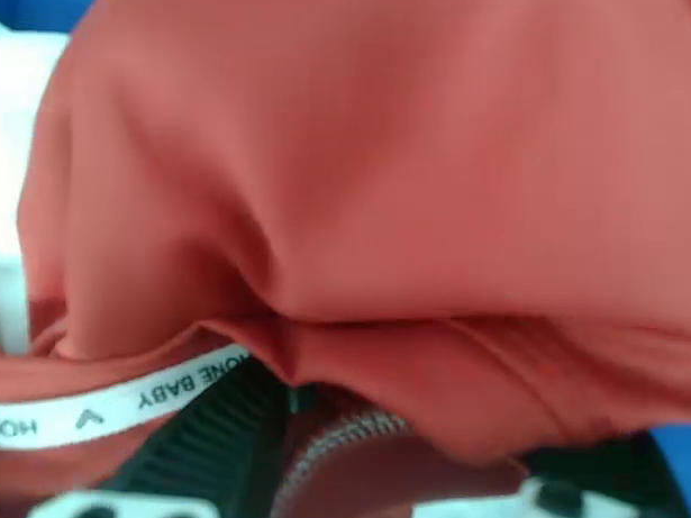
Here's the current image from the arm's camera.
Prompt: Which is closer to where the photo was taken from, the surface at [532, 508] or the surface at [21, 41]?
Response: The surface at [532, 508]

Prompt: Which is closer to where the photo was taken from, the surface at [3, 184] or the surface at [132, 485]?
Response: The surface at [132, 485]

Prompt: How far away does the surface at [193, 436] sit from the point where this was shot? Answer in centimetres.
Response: 9.0cm

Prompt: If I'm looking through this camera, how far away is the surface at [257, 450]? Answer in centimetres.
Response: 9.0cm

